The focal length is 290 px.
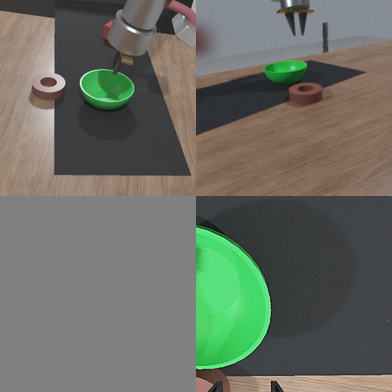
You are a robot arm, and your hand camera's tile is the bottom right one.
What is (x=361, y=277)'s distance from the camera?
8.17 inches

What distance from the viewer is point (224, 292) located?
206 mm

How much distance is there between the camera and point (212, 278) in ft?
0.658

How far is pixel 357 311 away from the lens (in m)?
0.221

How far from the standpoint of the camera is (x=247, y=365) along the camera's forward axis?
246mm

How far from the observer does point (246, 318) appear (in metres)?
0.204

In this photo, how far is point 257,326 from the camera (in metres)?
0.191
